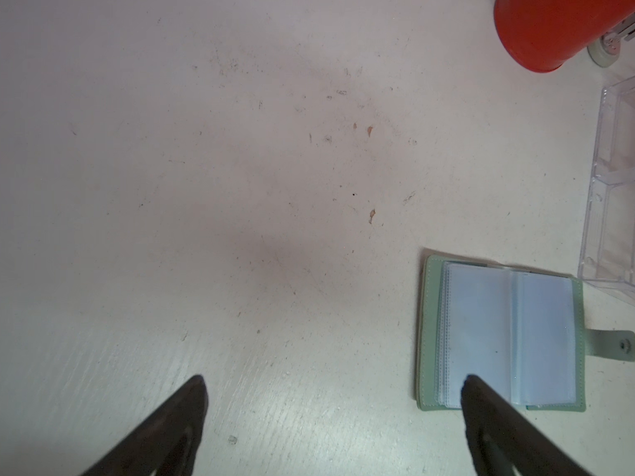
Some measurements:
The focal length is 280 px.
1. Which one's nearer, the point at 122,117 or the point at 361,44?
the point at 122,117
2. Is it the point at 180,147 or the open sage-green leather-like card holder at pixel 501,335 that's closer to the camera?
the point at 180,147
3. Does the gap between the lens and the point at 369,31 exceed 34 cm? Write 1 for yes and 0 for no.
0
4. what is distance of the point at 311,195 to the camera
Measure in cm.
20.3 cm
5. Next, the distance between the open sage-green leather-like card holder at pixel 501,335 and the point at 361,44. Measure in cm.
25.2 cm
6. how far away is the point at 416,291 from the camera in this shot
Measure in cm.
21.0 cm
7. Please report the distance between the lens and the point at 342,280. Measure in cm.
20.0 cm
